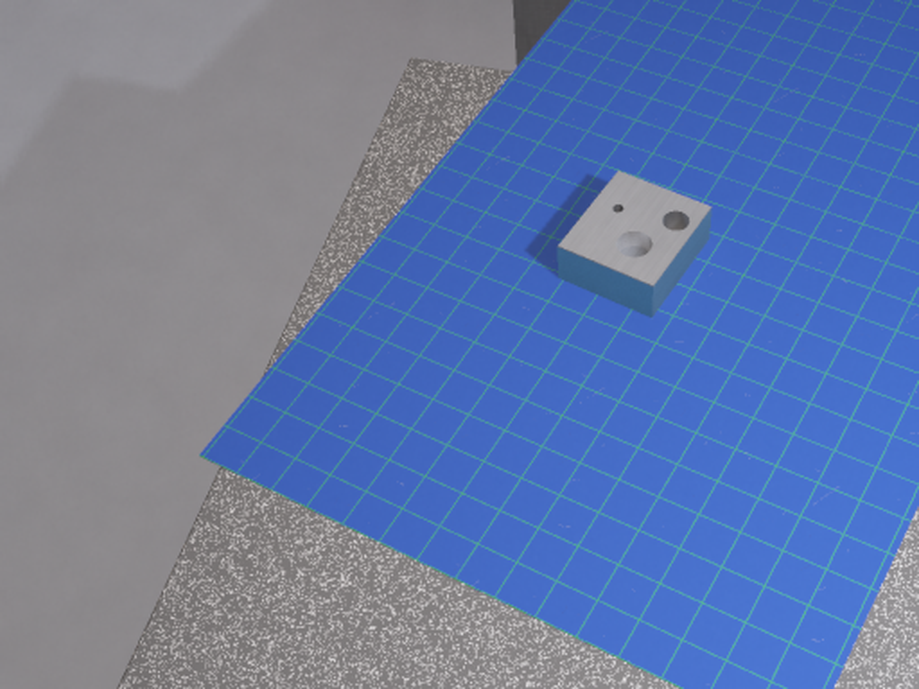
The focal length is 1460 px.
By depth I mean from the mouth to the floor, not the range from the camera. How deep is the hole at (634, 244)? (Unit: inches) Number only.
0.6

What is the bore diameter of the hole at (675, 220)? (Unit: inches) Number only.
0.8

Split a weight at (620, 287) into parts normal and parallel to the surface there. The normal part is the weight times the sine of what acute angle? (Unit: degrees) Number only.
0

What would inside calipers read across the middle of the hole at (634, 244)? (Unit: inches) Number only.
1.0

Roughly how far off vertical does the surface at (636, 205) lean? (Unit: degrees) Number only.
90

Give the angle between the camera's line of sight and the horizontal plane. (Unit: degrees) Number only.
51

